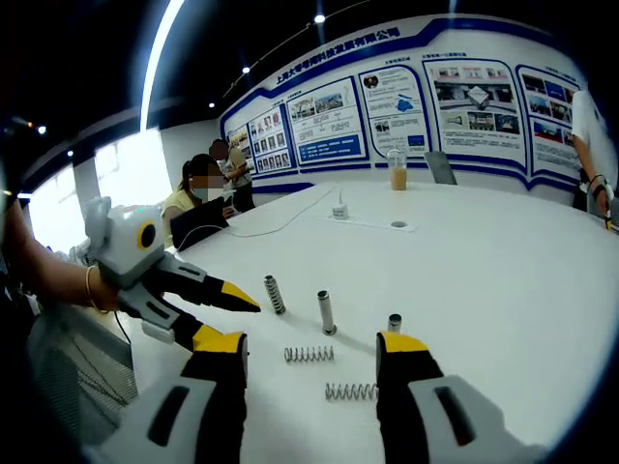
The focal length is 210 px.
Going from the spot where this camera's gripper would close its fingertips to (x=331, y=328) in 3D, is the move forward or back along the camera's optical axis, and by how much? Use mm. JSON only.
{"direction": "forward", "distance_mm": 90}

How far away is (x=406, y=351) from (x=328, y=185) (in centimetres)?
115.1

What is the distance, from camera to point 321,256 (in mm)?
396

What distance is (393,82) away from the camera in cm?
153.2

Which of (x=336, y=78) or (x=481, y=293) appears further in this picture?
(x=336, y=78)

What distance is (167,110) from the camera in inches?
112.91

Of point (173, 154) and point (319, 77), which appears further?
point (173, 154)

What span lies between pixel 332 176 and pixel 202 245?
2.339 meters

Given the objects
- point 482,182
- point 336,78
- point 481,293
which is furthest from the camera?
point 336,78

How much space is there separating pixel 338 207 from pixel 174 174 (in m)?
4.581

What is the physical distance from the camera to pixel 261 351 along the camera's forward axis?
20.6 centimetres

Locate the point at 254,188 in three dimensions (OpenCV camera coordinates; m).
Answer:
(-1.237, -1.065, 4.110)

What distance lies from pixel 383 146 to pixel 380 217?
6.088 ft

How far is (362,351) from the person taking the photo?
7.35 inches

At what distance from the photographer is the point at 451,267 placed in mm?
276

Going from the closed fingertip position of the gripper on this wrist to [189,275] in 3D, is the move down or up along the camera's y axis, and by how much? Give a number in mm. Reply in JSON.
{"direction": "up", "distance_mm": 22}

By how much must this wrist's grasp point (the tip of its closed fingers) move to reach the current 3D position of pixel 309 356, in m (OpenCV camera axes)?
(-0.008, 0.063, 0.066)

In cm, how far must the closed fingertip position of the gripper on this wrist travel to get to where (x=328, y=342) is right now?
9.9

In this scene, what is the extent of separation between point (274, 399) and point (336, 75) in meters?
2.776

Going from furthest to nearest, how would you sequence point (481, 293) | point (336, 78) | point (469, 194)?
1. point (336, 78)
2. point (469, 194)
3. point (481, 293)

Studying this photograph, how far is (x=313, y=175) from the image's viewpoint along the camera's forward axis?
2888 millimetres

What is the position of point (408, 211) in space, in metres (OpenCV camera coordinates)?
(0.280, -0.082, 0.549)

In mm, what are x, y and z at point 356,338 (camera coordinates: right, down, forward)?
(48, 111, 205)

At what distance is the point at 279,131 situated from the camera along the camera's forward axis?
9.607 ft

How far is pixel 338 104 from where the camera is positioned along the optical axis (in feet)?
6.810

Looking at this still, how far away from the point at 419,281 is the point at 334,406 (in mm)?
210

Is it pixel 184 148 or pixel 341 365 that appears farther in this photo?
pixel 184 148
